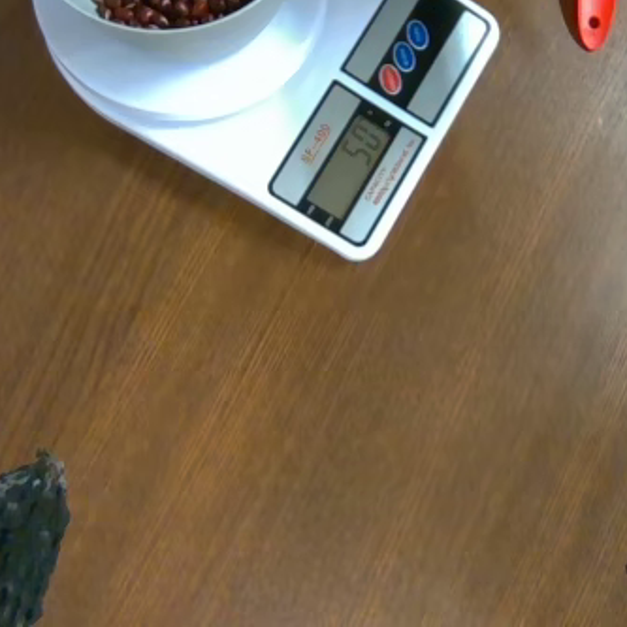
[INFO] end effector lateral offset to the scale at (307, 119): left 1 in
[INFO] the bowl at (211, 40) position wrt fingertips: left 2 in, up 2 in and forward 8 in
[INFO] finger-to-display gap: 9 in
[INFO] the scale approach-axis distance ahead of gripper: 9 in
